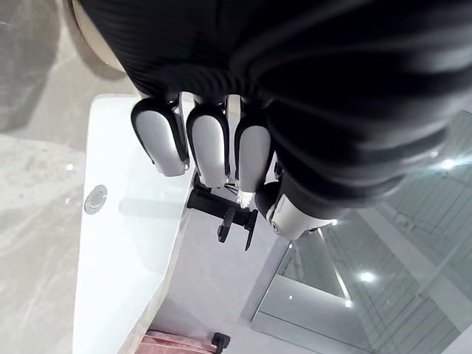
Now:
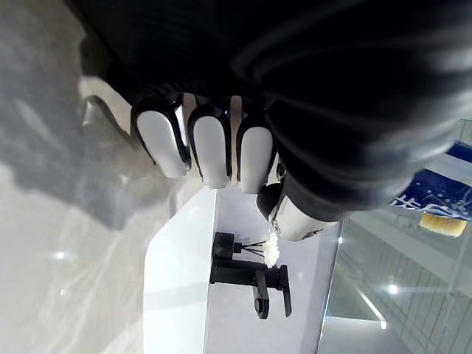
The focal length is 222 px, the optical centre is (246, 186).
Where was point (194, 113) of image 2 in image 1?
on the gripper
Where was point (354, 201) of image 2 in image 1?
on the gripper
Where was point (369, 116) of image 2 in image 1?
on the gripper
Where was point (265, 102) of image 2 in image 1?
on the gripper
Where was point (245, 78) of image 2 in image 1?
on the gripper
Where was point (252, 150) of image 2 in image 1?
moved
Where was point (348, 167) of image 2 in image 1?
on the gripper
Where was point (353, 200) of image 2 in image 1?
on the gripper
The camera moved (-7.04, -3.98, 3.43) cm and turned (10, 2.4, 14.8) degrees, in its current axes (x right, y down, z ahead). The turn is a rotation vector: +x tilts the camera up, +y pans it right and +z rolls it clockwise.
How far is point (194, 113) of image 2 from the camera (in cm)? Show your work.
In image 1: it moves with the camera, so can't triangulate
Estimated depth ≈ 8.7 cm
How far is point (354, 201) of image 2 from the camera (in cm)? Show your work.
In image 1: it moves with the camera, so can't triangulate
Estimated depth ≈ 7.1 cm
